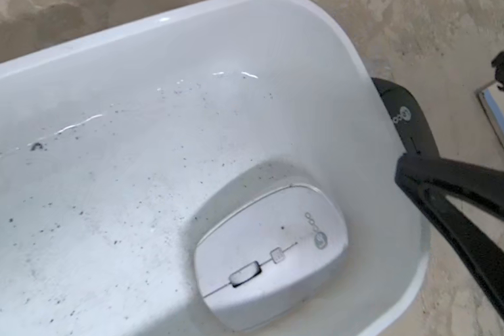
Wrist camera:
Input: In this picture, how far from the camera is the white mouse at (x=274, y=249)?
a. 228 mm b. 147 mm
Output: a
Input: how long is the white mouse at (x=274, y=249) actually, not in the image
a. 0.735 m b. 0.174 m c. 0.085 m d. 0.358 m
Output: c
